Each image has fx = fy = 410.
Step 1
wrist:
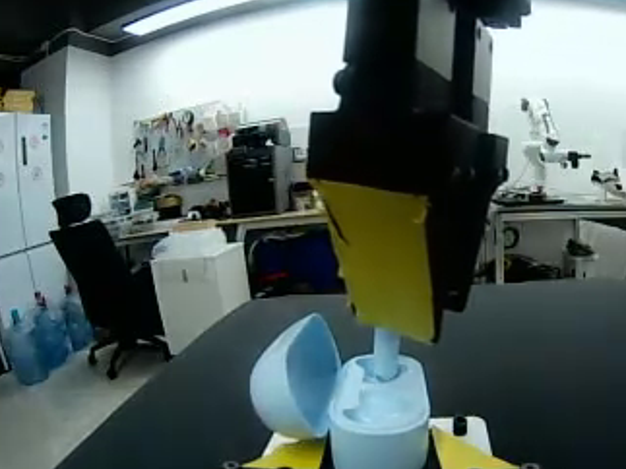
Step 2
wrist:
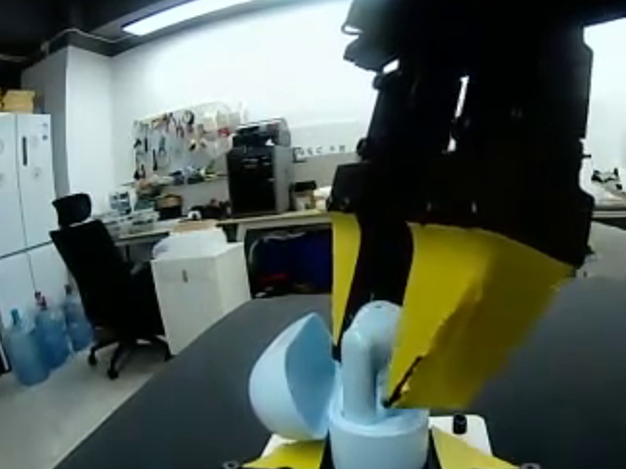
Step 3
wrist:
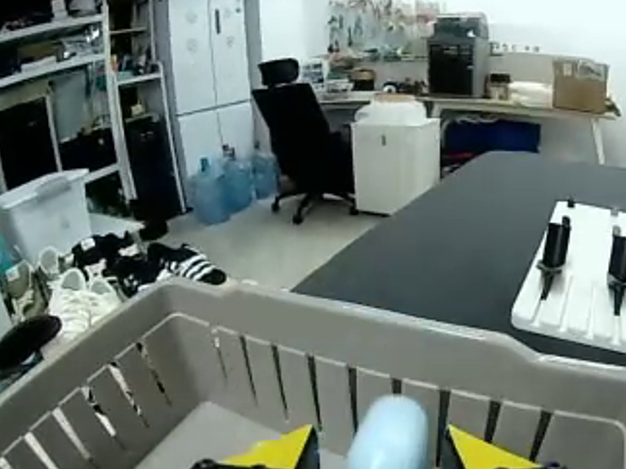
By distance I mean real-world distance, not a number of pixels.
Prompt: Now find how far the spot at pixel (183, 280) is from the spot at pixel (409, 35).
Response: 3.54 meters

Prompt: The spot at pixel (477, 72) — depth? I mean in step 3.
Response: 2.60 meters

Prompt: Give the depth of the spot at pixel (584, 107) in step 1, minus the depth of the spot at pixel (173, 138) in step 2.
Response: -0.86 meters

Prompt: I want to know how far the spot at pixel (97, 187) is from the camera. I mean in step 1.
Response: 3.41 meters

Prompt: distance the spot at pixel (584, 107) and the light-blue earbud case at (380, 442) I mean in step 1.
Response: 3.36 meters

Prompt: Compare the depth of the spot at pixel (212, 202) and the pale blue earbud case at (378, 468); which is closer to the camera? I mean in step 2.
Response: the pale blue earbud case at (378, 468)

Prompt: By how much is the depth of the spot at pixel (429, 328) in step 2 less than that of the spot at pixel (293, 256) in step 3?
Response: 2.25 meters

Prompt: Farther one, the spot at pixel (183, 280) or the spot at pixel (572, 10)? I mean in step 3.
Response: the spot at pixel (572, 10)

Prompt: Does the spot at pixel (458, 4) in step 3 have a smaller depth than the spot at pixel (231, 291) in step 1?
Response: no

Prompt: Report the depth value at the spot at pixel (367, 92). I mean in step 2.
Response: 3.01 meters

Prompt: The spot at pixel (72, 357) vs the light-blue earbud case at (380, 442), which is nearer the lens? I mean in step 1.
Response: the light-blue earbud case at (380, 442)

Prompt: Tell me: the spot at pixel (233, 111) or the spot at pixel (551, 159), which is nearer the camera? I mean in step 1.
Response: the spot at pixel (551, 159)

